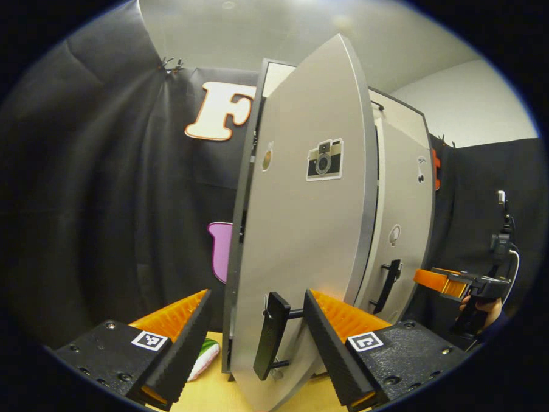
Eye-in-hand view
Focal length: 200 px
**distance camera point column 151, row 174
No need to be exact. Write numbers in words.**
Fifty-five centimetres

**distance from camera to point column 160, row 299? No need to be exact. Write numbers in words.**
Fifty-six centimetres

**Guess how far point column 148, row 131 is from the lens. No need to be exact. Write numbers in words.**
Fifty-four centimetres

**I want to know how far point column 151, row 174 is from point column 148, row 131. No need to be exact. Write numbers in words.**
Nineteen centimetres

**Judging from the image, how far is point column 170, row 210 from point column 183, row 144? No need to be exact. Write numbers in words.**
Twenty-seven centimetres

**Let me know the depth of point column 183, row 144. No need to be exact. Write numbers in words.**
Sixty centimetres

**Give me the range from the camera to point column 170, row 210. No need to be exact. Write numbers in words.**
Fifty-eight centimetres

